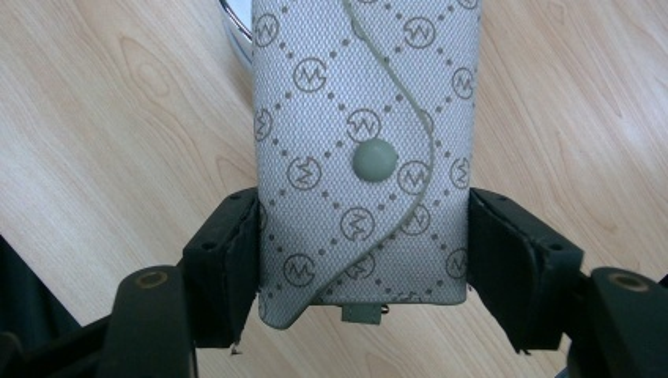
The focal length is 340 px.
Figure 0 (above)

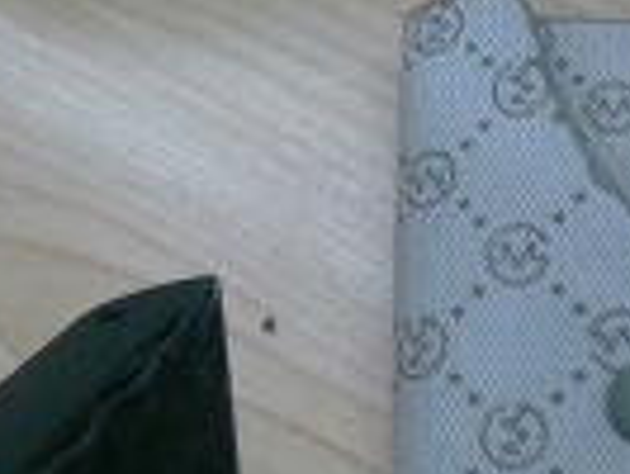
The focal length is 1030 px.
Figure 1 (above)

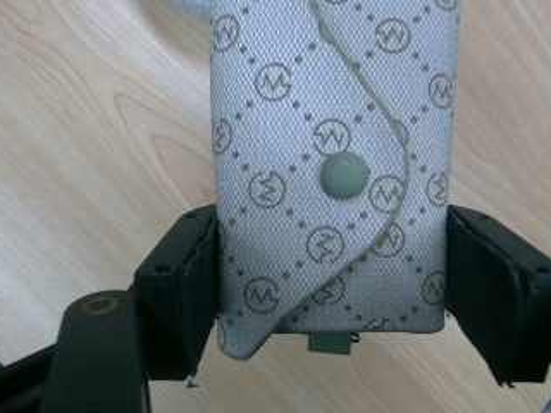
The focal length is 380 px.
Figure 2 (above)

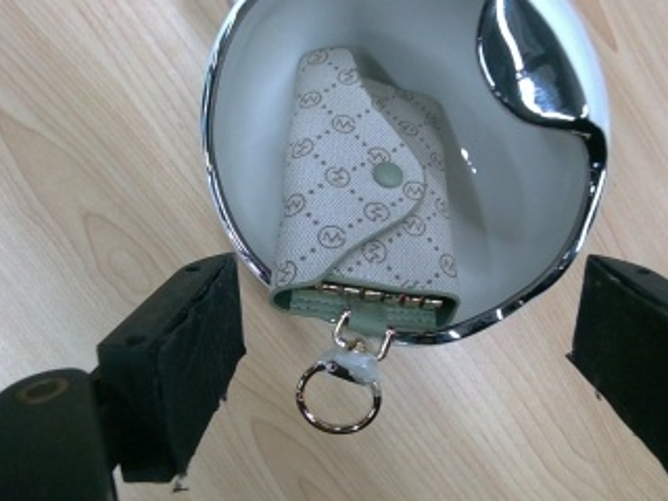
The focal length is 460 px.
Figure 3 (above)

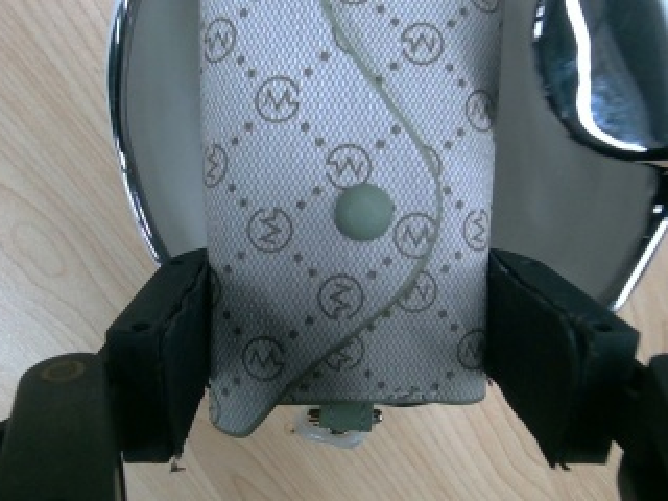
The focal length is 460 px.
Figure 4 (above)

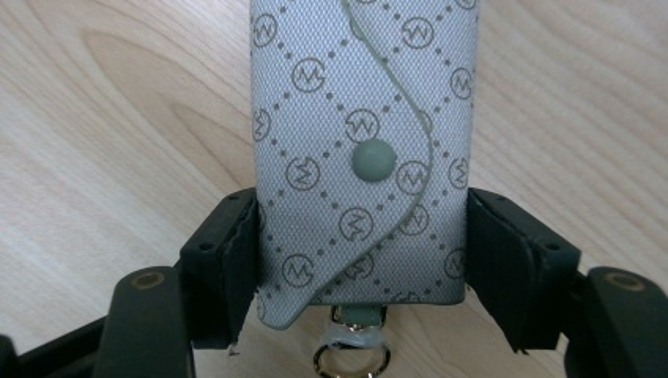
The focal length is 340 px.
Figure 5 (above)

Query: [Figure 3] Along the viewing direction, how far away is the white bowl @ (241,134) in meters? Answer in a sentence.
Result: The range from the camera to the white bowl @ (241,134) is 0.166m.
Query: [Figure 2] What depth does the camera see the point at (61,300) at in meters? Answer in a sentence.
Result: The z-distance from the camera to the point at (61,300) is 0.197m.
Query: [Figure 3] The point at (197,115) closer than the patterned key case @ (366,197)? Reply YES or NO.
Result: NO.
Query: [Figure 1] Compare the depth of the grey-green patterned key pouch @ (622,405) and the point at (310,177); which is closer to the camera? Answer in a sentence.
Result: Between the grey-green patterned key pouch @ (622,405) and the point at (310,177), the lens is nearest to the grey-green patterned key pouch @ (622,405).
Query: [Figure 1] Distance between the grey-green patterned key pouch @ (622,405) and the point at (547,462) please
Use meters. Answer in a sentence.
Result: A straight line from the grey-green patterned key pouch @ (622,405) to the point at (547,462) would be 0.012m long.
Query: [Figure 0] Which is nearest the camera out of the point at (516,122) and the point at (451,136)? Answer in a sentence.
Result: The nearer to the camera, of the point at (516,122) and the point at (451,136), is the point at (451,136).
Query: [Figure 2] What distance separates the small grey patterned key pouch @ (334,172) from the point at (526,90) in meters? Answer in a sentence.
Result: The direct distance between the small grey patterned key pouch @ (334,172) and the point at (526,90) works out to 0.205m.
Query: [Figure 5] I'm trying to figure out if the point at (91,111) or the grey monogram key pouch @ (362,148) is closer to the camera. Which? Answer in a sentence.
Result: Weighing the point at (91,111) against the grey monogram key pouch @ (362,148) for camera distance, the nearer is the grey monogram key pouch @ (362,148).
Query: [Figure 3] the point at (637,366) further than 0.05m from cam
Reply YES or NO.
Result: YES.
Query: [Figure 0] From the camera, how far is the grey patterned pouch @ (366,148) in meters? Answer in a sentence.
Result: The grey patterned pouch @ (366,148) has a depth from the camera of 0.076m.
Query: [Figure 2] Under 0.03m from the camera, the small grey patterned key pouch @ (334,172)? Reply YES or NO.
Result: NO.
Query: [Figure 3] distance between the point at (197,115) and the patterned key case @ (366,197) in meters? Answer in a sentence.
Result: The estimated distance from the patterned key case @ (366,197) to the point at (197,115) is 0.113m.
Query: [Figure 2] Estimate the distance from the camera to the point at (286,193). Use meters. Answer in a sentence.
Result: The distance from the camera to the point at (286,193) is 0.076m.
